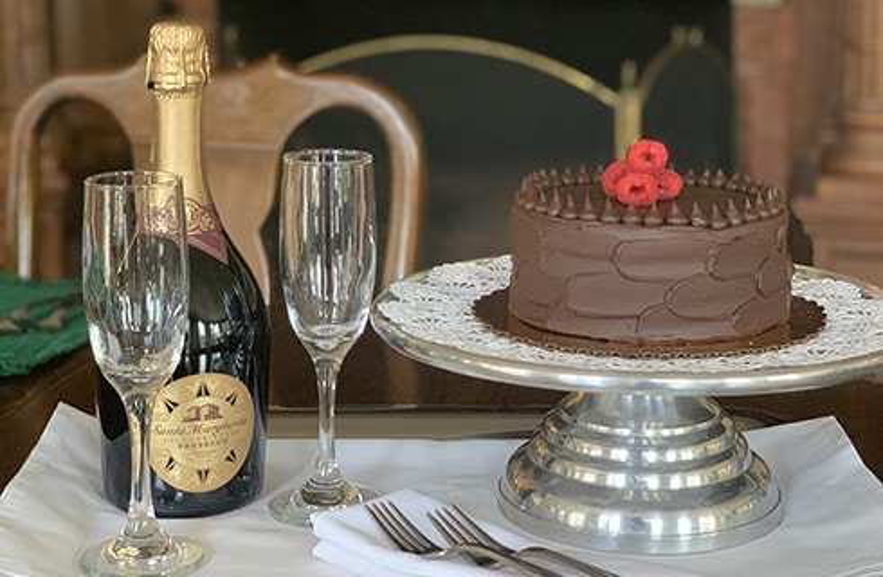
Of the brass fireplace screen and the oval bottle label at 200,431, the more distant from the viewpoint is the brass fireplace screen.
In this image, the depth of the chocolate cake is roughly 5.3 feet.
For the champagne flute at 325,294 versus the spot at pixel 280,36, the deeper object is the spot at pixel 280,36.
